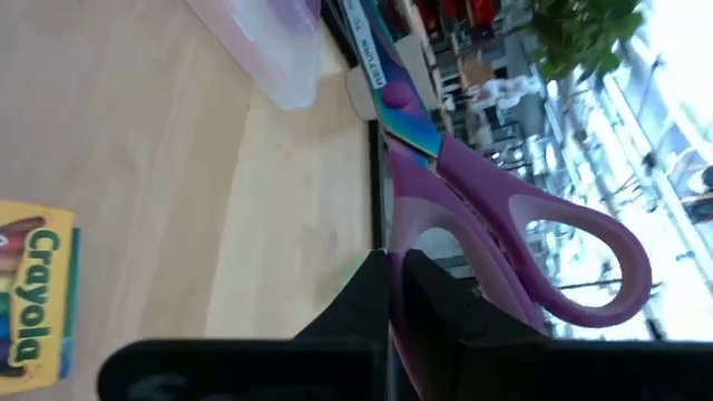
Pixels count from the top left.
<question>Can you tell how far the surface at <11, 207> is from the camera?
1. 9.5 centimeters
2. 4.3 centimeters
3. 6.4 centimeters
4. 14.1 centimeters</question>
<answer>4</answer>
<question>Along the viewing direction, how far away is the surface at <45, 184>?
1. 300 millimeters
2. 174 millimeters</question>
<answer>2</answer>
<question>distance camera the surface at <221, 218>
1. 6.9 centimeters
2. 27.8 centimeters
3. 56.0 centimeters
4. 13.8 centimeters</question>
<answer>2</answer>
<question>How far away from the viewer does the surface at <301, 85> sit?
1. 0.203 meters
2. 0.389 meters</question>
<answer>2</answer>
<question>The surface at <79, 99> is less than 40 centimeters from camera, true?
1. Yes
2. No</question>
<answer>1</answer>
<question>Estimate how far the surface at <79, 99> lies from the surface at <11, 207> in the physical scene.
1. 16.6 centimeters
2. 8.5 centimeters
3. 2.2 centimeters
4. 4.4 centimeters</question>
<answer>2</answer>
